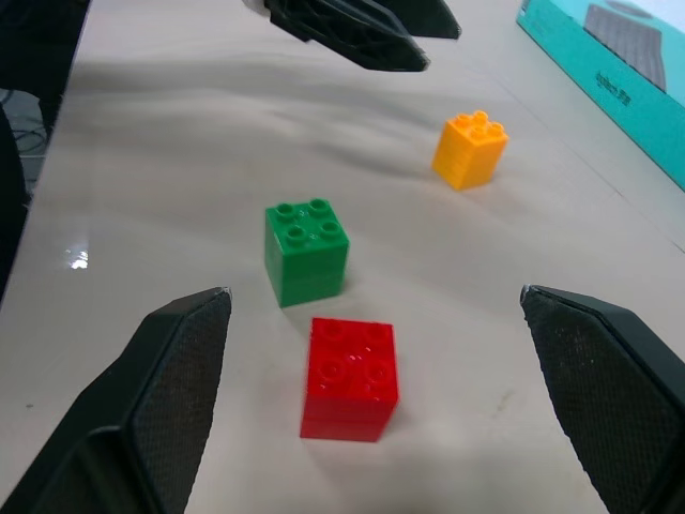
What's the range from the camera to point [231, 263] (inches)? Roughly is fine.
about 8 in
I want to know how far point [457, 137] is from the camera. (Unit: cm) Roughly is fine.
about 27 cm
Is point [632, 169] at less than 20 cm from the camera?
nope
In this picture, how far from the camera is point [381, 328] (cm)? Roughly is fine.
about 15 cm
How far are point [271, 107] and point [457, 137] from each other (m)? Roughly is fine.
about 0.14 m
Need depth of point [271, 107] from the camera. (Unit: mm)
about 322 mm
